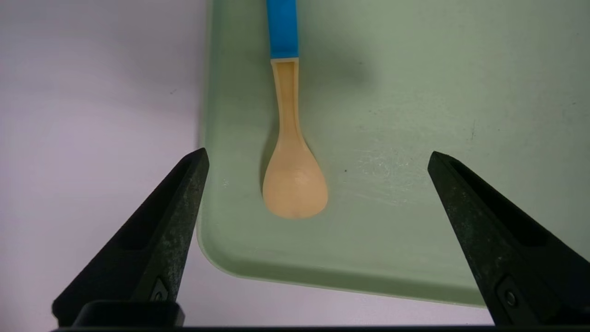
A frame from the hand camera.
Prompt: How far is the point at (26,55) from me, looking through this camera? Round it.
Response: It's roughly 17 cm from the lens.

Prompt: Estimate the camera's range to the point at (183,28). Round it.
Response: Estimated at 16 cm.

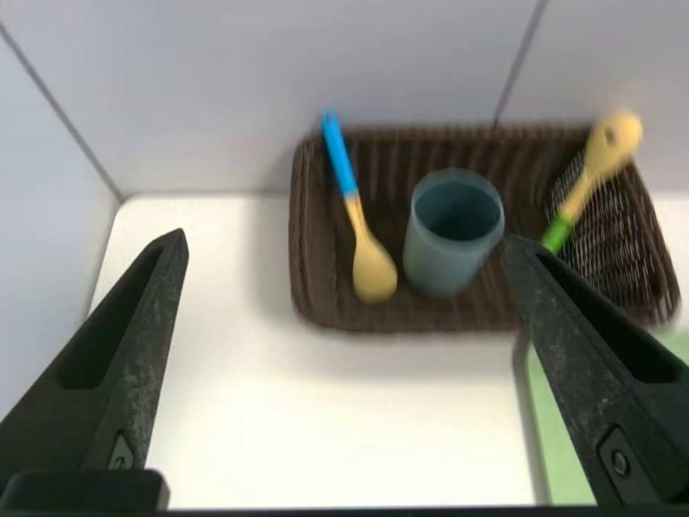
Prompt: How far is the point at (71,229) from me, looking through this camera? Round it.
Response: It's roughly 43 cm from the lens.

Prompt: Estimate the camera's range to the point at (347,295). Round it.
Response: Estimated at 46 cm.

